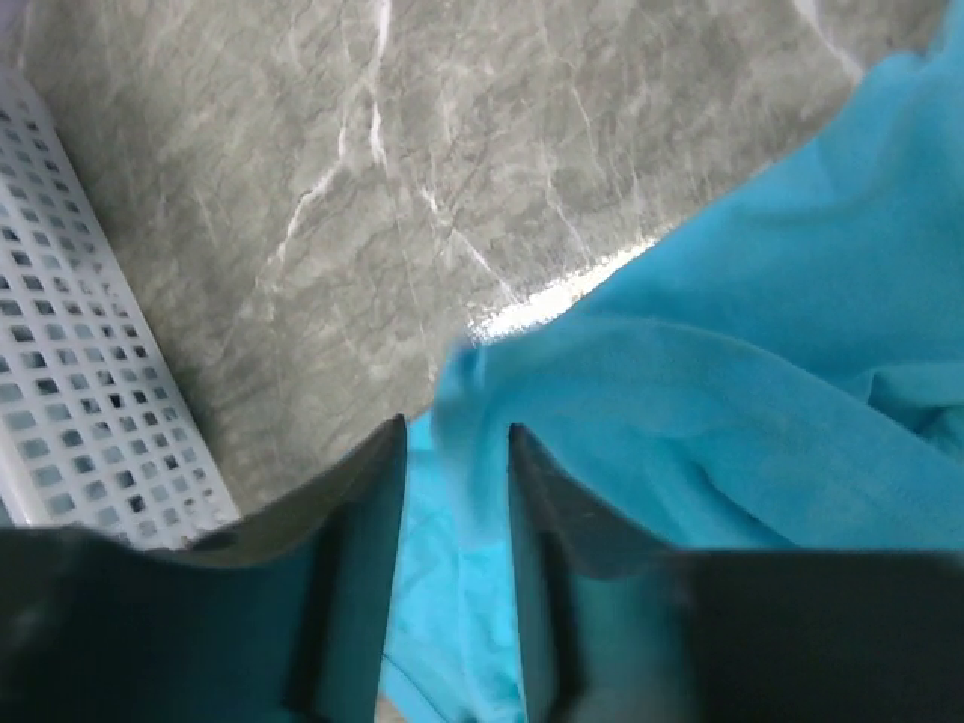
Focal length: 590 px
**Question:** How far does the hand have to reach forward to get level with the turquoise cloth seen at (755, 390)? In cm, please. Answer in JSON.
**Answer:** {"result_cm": 2.1}

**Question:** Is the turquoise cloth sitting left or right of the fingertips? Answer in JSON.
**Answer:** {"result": "right"}

